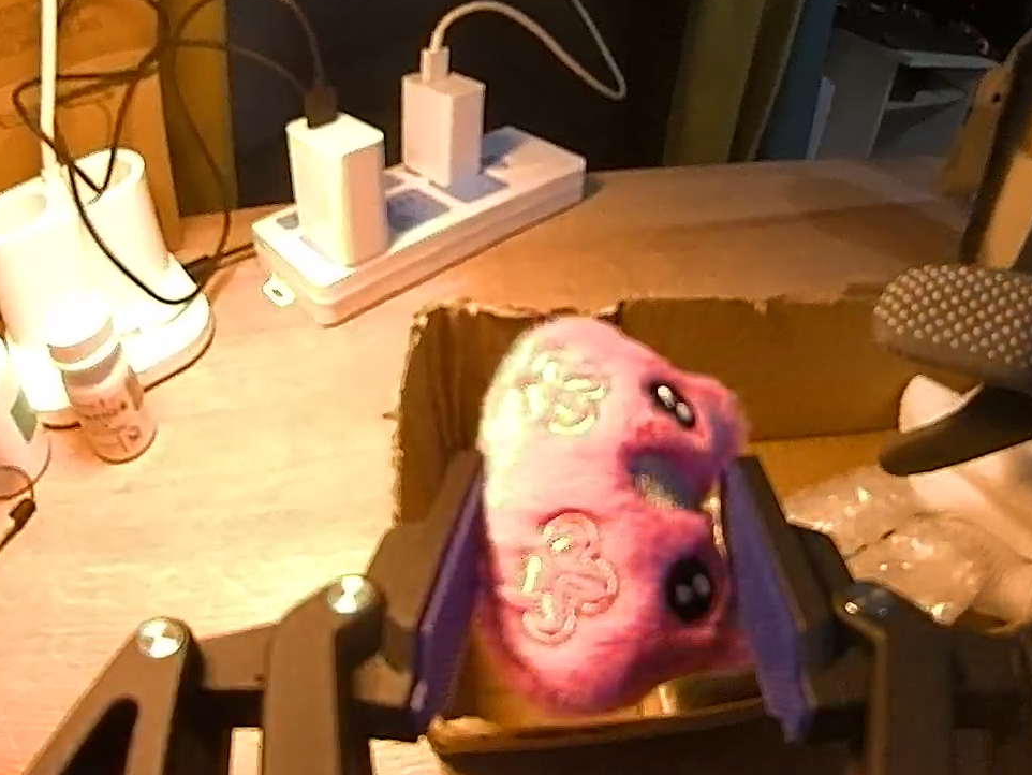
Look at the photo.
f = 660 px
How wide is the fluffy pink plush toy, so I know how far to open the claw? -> 41 millimetres
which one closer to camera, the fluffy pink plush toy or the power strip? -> the fluffy pink plush toy
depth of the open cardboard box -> 227 millimetres
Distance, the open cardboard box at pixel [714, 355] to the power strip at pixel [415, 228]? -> 164 millimetres
